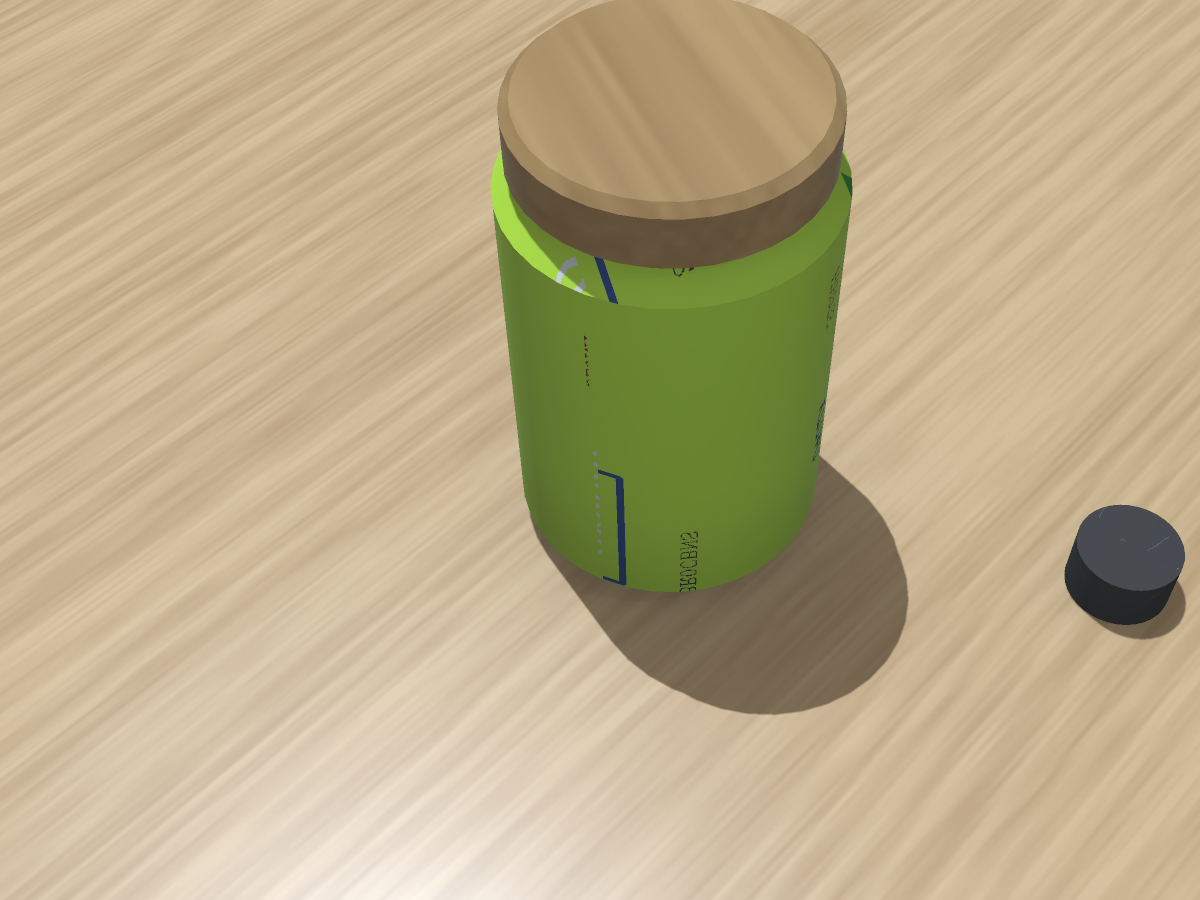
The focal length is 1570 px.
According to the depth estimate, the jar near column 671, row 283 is 265 millimeters from the camera.
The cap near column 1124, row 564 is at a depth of 325 millimeters.
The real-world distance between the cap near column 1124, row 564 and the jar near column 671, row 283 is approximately 125 millimeters.
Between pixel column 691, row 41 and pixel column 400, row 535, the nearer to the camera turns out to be pixel column 691, row 41.
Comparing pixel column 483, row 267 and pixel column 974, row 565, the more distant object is pixel column 483, row 267.
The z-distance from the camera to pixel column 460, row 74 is 455 millimeters.
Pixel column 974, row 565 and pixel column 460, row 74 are 213 millimeters apart.
